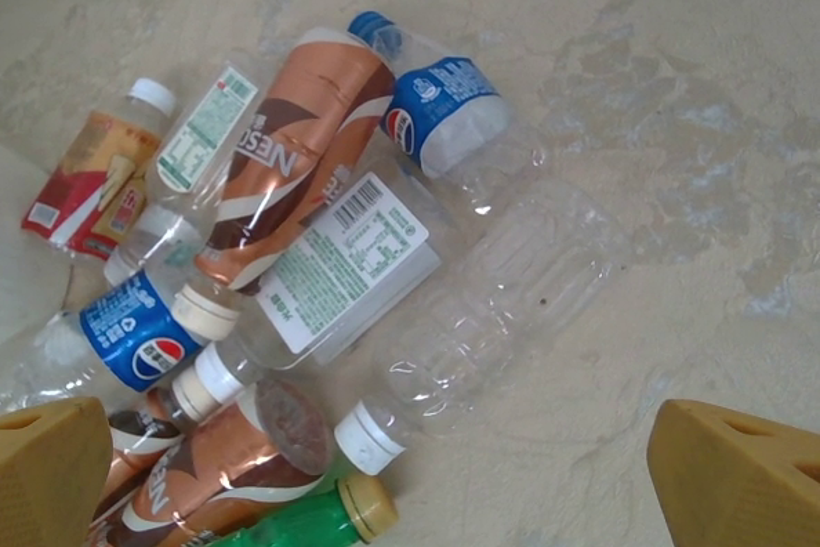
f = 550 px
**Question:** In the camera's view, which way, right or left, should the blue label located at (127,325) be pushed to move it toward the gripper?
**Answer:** Right

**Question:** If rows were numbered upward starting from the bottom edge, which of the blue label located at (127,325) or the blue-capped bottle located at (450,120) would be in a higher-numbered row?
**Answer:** The blue-capped bottle

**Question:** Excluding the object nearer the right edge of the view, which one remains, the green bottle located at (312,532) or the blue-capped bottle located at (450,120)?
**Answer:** The green bottle

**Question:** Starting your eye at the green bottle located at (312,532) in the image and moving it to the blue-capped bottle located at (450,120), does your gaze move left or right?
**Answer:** Right

